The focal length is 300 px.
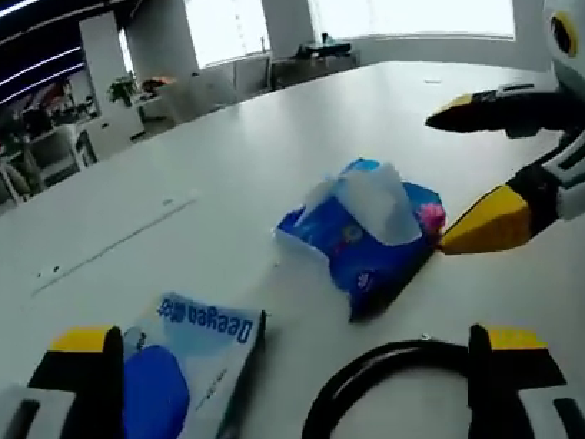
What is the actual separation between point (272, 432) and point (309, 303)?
105mm

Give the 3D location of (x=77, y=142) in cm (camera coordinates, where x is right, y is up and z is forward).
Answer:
(-194.1, 63.1, 215.3)

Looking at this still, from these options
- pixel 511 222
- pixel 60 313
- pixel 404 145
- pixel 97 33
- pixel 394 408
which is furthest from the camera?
pixel 97 33

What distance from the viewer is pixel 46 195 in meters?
0.65

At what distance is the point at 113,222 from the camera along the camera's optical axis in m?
0.41

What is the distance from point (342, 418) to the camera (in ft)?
0.47

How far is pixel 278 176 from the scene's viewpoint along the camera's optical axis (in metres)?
0.43

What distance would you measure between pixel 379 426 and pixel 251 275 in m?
0.17

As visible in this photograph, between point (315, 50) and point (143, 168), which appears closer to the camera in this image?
point (143, 168)

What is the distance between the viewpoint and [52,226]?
1.482ft

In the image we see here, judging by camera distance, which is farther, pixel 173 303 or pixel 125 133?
pixel 125 133

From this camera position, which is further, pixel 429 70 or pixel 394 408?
pixel 429 70

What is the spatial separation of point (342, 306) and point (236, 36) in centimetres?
352.4

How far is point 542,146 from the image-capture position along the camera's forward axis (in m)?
0.36

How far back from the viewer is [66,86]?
11.421 feet

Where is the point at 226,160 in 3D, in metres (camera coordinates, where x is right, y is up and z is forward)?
(-0.121, 0.106, 0.538)

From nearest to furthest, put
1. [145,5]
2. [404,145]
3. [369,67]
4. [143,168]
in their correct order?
[404,145]
[143,168]
[369,67]
[145,5]

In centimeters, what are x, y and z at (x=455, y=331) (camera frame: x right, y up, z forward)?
(10.8, -7.8, 17.4)

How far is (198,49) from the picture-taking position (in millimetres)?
3557

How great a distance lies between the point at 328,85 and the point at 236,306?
1064mm

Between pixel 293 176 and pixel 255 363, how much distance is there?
28.5 centimetres

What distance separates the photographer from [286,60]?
225.8 cm

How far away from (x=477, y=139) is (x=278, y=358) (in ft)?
1.48
